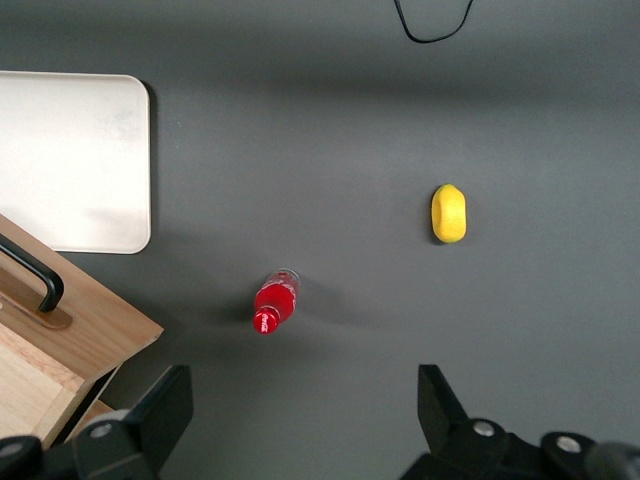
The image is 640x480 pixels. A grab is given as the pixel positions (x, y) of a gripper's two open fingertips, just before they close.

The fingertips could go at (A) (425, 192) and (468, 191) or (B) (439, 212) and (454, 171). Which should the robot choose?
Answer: A

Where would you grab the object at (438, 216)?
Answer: [[422, 228], [471, 198]]

